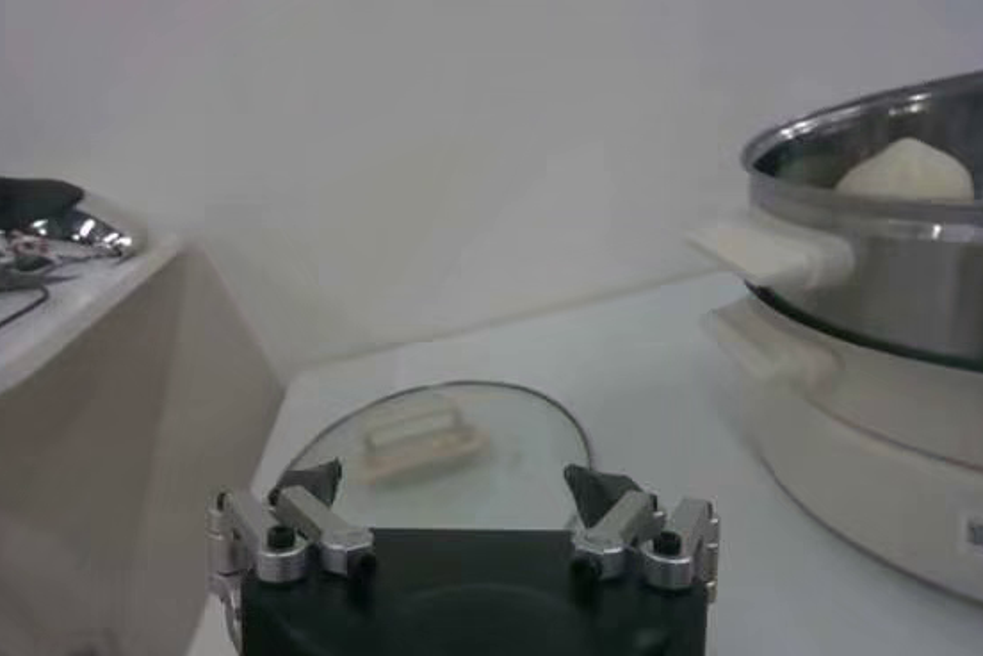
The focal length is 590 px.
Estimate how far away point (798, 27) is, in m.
0.596
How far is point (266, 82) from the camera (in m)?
0.608
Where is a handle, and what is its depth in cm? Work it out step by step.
Pixel: (779, 254)
Endpoints: (699, 230), (847, 276)
Size in pixels = √((847 − 699)² + (276 − 230)²) = 155 px
True size ≈ 7.9 cm
Distance = focal length × true size / size in pixels = 590 × 7.9 / 155 = 30.1 cm
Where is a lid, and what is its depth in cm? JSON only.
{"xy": [454, 451], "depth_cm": 46.9}
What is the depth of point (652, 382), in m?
0.542
